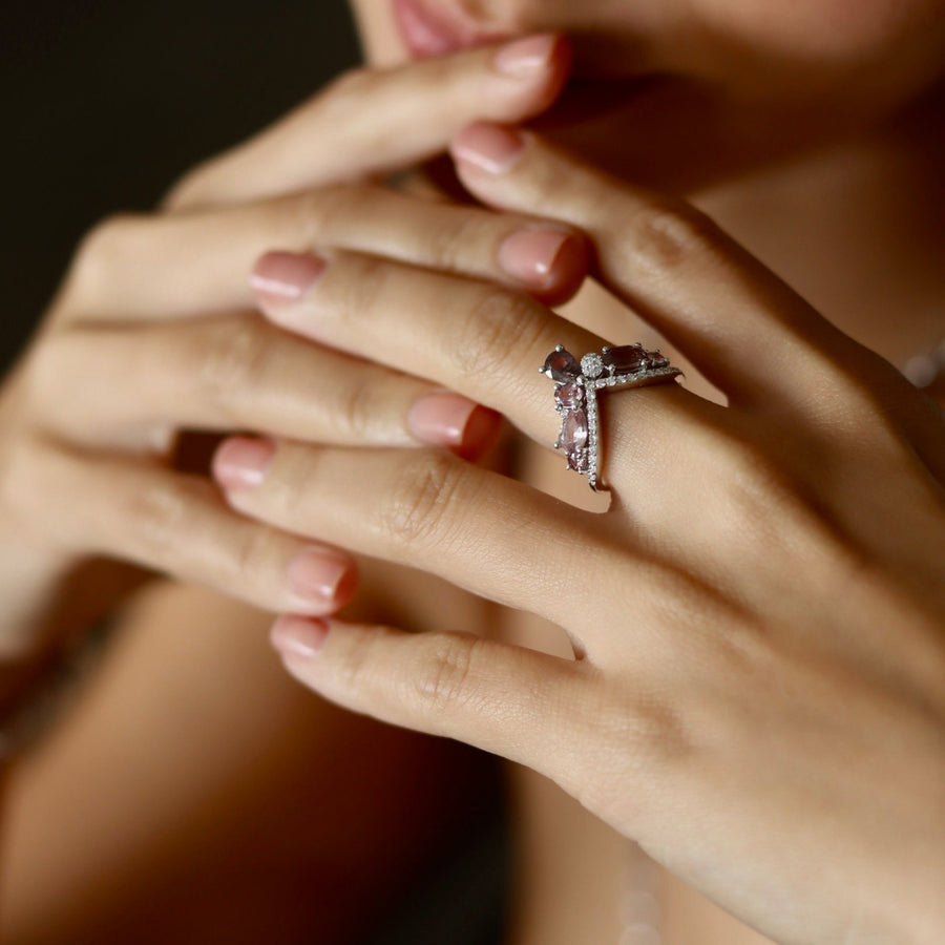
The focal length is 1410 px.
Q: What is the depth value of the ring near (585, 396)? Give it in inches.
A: 8.1 in from the camera.
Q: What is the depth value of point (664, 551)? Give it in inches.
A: 7.9 in from the camera.
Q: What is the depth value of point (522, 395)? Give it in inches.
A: 8.4 in from the camera.
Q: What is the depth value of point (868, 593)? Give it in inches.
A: 7.6 in from the camera.
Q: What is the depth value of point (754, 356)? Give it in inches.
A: 8.2 in from the camera.
